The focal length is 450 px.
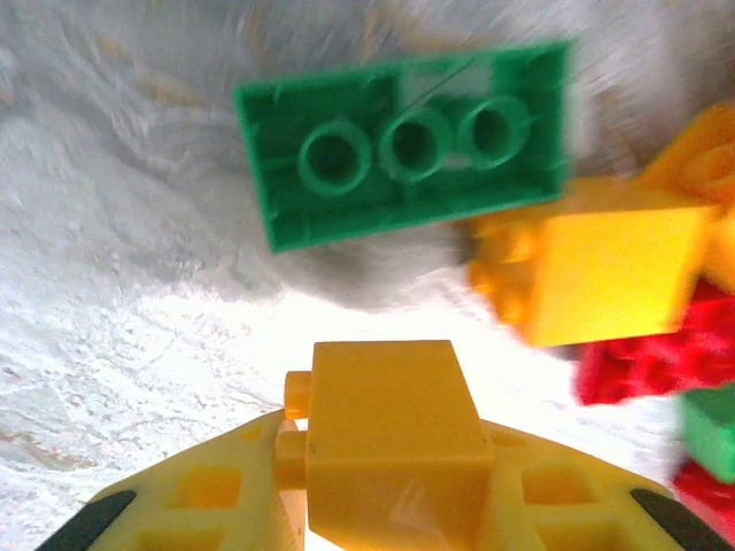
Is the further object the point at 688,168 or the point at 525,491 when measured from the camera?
the point at 688,168

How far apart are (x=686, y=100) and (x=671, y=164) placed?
0.68 inches

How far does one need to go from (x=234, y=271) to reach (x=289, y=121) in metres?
0.046

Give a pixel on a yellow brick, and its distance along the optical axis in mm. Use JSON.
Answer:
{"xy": [391, 460], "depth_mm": 67}

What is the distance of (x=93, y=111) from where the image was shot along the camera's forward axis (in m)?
0.094

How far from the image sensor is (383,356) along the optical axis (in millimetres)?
90

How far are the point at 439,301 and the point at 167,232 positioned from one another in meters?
0.074

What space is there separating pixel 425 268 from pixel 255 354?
53 mm

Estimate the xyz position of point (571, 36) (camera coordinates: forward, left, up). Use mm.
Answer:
(106, -47, 57)

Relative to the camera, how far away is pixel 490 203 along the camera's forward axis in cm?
9.6

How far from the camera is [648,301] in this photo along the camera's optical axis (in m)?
0.103

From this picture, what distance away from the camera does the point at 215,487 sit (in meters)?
0.071

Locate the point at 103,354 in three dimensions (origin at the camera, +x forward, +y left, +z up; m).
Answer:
(0.117, 0.071, -0.020)

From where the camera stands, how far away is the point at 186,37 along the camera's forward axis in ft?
0.301

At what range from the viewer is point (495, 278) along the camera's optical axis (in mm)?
110

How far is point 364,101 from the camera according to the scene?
8.5 centimetres

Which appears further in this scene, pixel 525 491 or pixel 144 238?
pixel 144 238

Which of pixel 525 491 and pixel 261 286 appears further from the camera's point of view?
pixel 261 286
